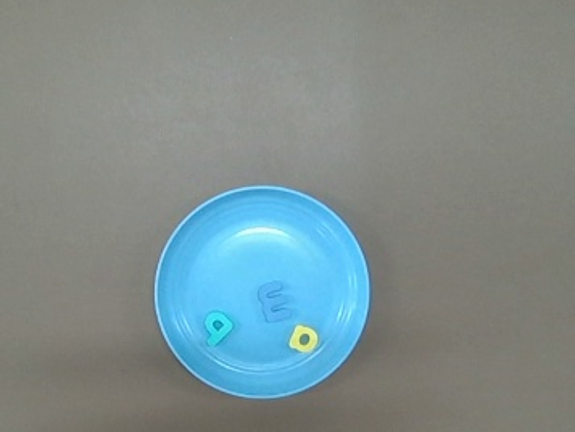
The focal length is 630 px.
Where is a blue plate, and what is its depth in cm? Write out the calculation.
Location: (261, 273)
Edges: (155, 292), (368, 292)
Size in the image = 368 − 155 = 213 px
Physical size ≈ 19.5 cm
Depth = focal length × physical size / size in the image = 630 × 19.5 / 213 = 57.7 cm
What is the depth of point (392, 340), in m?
0.604
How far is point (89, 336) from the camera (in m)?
0.599
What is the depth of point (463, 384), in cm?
61.0
